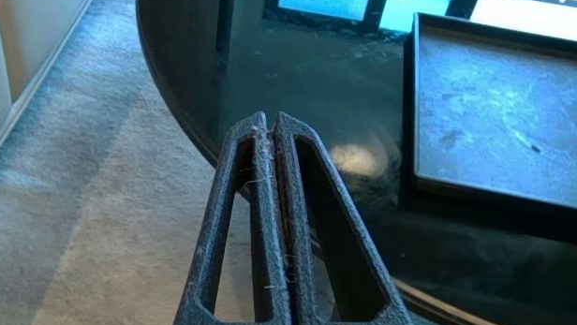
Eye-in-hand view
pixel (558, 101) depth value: 620 mm.
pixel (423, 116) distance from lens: 578 mm.
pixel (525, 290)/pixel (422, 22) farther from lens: Pixel (422, 22).
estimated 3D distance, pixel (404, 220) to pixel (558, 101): 231 mm.
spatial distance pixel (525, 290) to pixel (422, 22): 320 mm.
